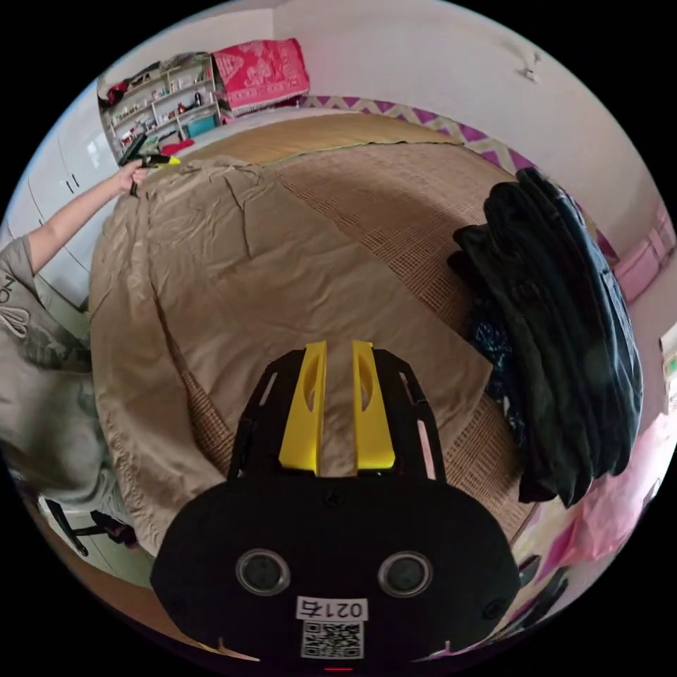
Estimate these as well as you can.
Question: How much more depth does the surface at column 412, row 255 have than the surface at column 450, row 396 (millimetres)? Roughly is fine.
Answer: 70 millimetres more distance.

Question: How much is the distance from the surface at column 412, row 255 to the surface at column 515, row 288 (millimetres)? Roughly is fine.
Answer: About 160 millimetres.

Question: What distance is the surface at column 515, row 288 from the camera at (millimetres)? Roughly is fine.
Answer: About 155 millimetres.

Question: How far off is the surface at column 312, row 266 from whoever took this picture (millimetres)? Roughly is fine.
Answer: It's about 256 millimetres away.

